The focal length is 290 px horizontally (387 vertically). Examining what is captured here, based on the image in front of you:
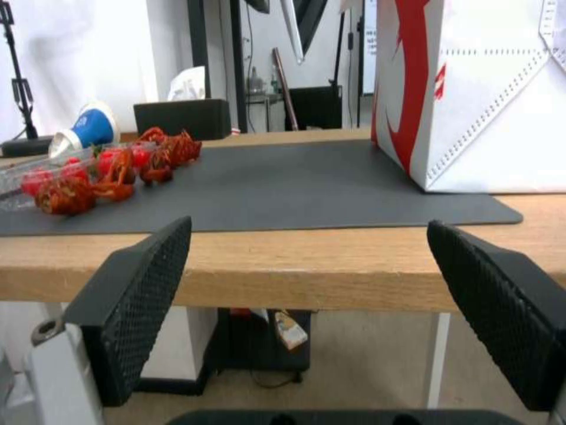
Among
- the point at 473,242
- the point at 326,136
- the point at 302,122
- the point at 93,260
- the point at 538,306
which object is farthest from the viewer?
the point at 302,122

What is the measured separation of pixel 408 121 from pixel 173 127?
2.010 feet

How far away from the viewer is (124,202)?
12.74 inches

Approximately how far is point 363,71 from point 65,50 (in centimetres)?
217.3

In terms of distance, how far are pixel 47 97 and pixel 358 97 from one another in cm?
222.5

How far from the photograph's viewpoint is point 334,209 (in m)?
0.259

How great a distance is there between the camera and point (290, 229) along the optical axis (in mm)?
227

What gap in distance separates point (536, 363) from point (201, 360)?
4.059 ft

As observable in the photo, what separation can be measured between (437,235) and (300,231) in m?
0.119

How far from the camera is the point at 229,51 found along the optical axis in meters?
1.321

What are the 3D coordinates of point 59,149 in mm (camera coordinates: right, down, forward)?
(-434, -90, 549)

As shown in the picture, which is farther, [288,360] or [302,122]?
[302,122]

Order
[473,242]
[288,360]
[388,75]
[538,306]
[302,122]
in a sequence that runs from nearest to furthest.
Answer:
[538,306] → [473,242] → [388,75] → [288,360] → [302,122]

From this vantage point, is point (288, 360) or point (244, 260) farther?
point (288, 360)

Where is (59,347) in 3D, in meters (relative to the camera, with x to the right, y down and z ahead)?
(-0.052, 0.023, 0.065)

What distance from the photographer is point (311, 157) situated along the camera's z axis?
0.470 meters

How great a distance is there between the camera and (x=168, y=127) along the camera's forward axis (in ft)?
2.447

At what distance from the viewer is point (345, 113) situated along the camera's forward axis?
2.723 m

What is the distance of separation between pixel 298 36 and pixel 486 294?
4.400 ft

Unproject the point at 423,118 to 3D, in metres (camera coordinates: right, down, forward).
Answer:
(0.136, -0.069, 0.279)

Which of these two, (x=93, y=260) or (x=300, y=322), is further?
(x=300, y=322)

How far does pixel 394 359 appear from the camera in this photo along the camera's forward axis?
1.217 meters

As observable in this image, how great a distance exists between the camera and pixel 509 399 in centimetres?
101.4
